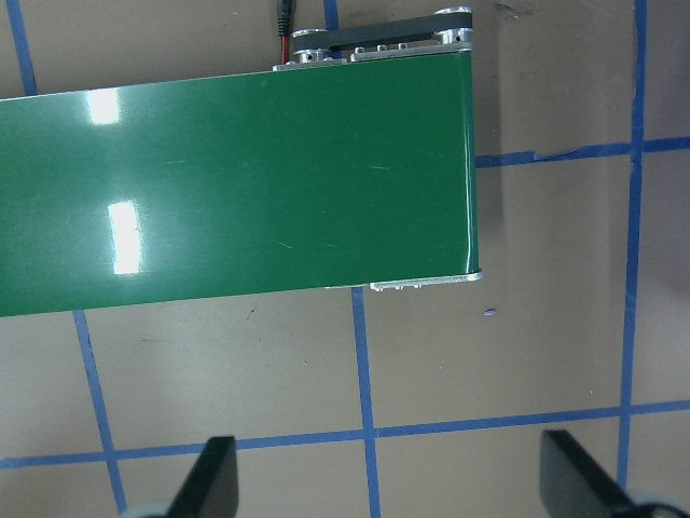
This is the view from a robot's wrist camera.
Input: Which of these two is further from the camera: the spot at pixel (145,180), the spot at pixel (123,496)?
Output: The spot at pixel (123,496)
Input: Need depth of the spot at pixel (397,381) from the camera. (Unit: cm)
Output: 44.8cm
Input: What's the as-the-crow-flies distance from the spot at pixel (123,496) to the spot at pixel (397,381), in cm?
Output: 28.5cm
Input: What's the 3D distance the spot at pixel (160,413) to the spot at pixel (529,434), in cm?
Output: 34.1cm
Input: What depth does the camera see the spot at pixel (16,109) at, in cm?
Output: 33.1cm
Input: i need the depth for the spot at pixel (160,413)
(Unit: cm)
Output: 45.4cm
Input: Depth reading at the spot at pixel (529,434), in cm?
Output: 46.1cm
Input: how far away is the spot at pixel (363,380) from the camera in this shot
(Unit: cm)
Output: 44.8cm
